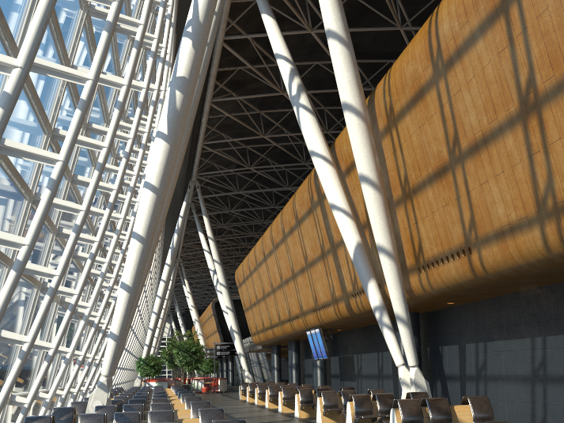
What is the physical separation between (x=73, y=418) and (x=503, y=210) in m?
9.11

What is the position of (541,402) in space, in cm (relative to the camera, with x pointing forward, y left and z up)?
(1415, -547, -401)

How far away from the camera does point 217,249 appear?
4804 cm

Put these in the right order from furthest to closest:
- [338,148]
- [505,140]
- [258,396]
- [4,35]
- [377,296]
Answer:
[258,396], [338,148], [377,296], [505,140], [4,35]

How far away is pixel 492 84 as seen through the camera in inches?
459

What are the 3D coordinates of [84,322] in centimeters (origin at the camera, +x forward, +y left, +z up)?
(1618, 459, -257)

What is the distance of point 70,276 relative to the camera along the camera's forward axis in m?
17.4

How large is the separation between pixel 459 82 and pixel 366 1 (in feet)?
67.8

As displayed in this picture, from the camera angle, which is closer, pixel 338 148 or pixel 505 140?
pixel 505 140

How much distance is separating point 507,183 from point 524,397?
18.6 ft

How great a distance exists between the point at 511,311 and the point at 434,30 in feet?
21.4

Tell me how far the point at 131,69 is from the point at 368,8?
22.7m

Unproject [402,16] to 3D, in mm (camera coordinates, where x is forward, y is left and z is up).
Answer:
(33910, -5682, 9080)

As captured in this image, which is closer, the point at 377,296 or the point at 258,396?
the point at 377,296

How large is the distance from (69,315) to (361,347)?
1573 centimetres

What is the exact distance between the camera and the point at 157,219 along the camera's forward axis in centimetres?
1573

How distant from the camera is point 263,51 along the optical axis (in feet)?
114

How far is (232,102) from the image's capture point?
41684mm

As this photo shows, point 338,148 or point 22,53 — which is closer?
point 22,53

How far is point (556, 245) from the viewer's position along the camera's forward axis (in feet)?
35.6

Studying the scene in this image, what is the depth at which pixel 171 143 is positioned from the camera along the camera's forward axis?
15700 millimetres

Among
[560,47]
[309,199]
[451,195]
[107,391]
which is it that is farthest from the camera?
[309,199]

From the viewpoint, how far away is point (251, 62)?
36.7 m
